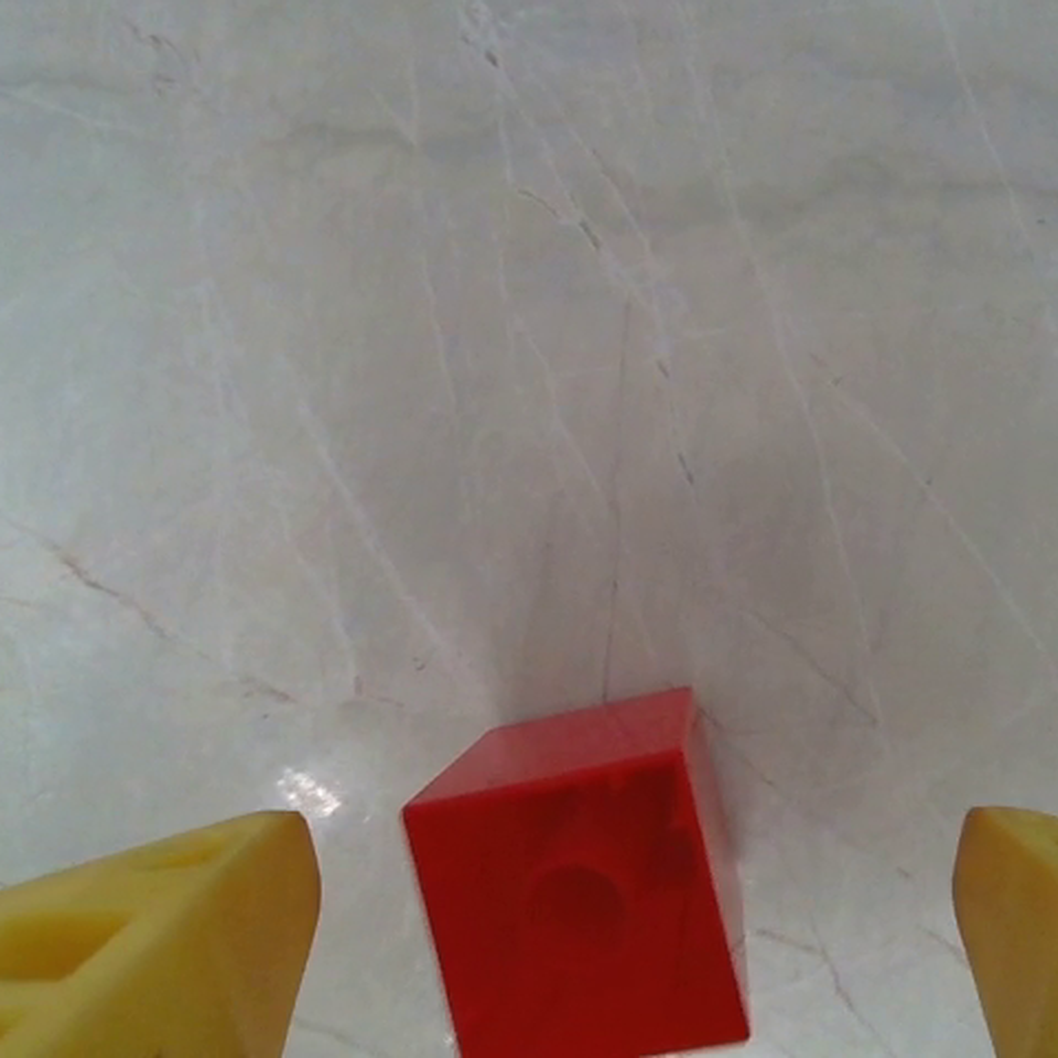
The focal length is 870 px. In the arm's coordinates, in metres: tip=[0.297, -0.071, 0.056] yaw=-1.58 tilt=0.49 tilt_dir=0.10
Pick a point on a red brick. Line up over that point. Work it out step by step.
Red brick: at (578, 904)
Where the gripper would land: (634, 859)
Error right in the picture ≈ -0.006 m
Error up in the picture ≈ -0.004 m
Picture right, in the arm's axes = (cos(yaw), sin(yaw)) = (cos(-1.58), sin(-1.58)) = (-0.009, -1.000)
Picture up, in the arm's axes = (-sin(yaw), cos(yaw)) = (1.000, -0.009)
Move = error right × picture right + error up × picture up = -0.006 × (-0.009, -1.000) + (-0.004) × (1.000, -0.009) = (-0.004, 0.006) m
New position = tip + move = (0.297, -0.071) + (-0.004, 0.006) = (0.293, -0.065) m
Distance to move = √((-0.004)² + 0.006²) = 0.007 m
Lined up before the move (within 0.02 m)? 0.007 < 0.02, so yes
